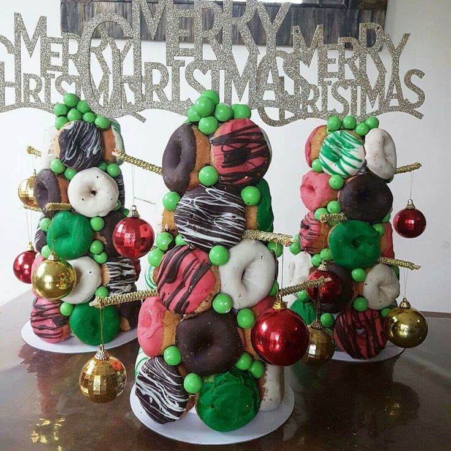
> The red ornament ball @ column 280, row 337: how wide? Reply in plain English.
From the image, the width of the red ornament ball @ column 280, row 337 is estimated at 0.060 metres.
> The white glazed donut @ column 248, row 273: how wide? Reply in plain English.
From the image, the width of the white glazed donut @ column 248, row 273 is estimated at 0.079 metres.
> The glazed donut @ column 211, row 217: how wide? Reply in plain English.
From the image, the width of the glazed donut @ column 211, row 217 is estimated at 0.078 metres.
